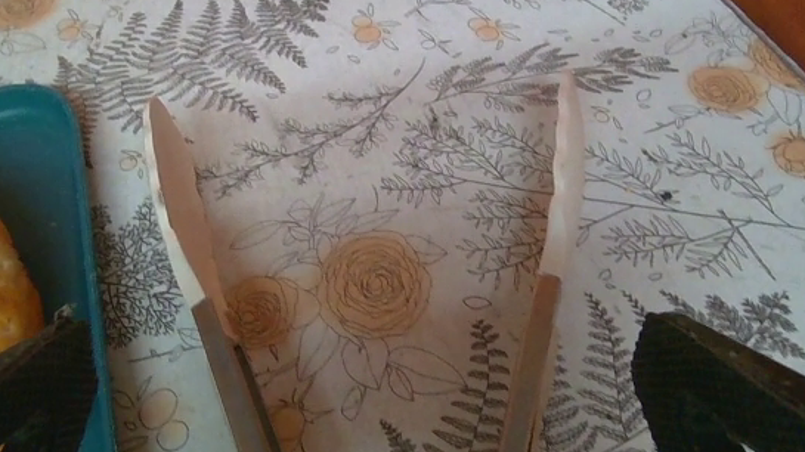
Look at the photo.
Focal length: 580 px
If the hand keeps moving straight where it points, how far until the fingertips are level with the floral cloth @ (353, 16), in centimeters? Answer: 21.7 centimeters
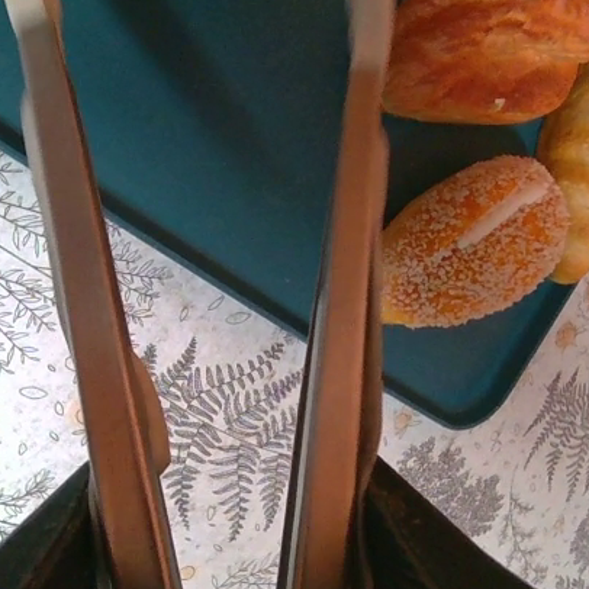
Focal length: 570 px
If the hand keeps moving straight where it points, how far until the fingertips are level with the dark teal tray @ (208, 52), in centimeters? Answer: 15.5 centimeters
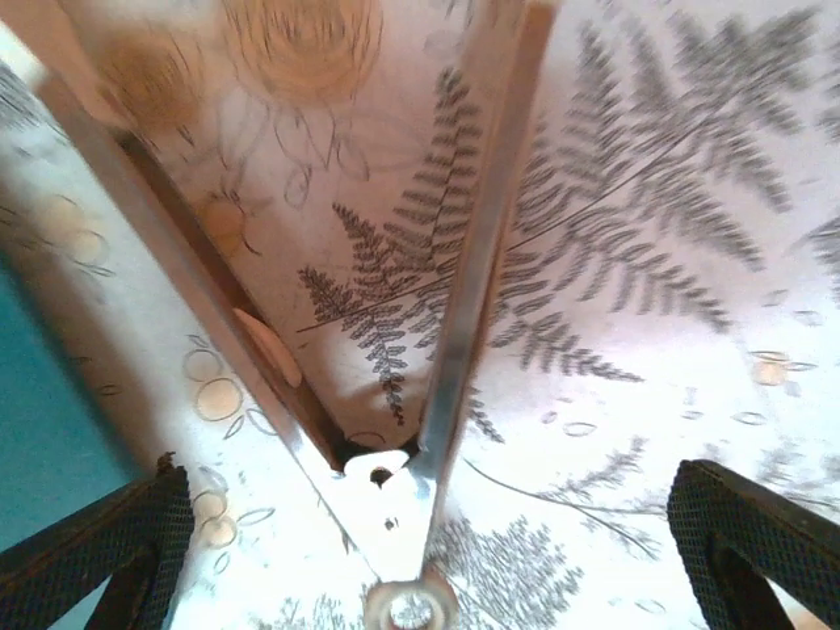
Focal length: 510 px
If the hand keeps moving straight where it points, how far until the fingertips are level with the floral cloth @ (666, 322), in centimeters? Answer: 5.6 centimeters
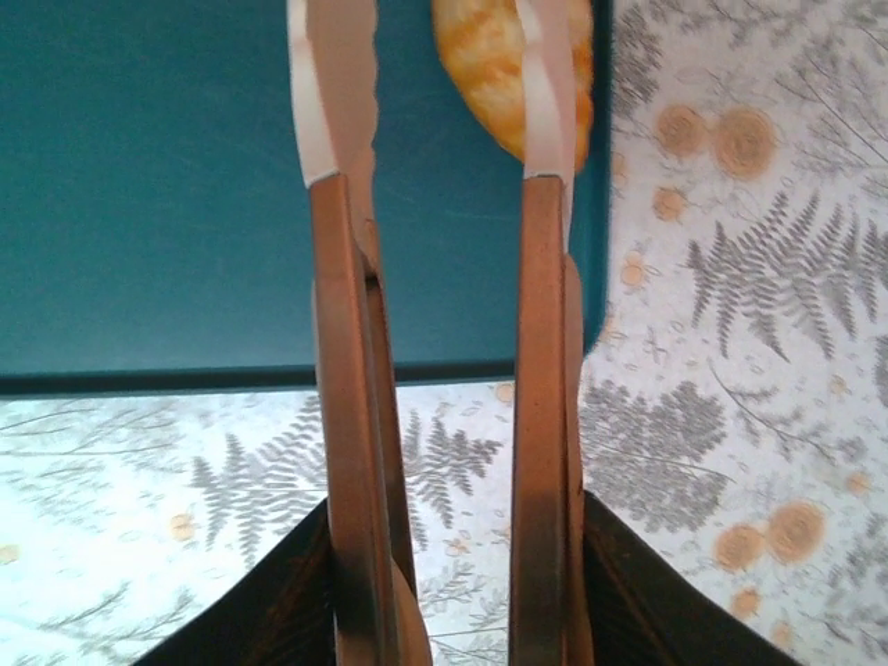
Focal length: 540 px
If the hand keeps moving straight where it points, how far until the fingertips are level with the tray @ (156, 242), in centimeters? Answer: 16.7 centimeters
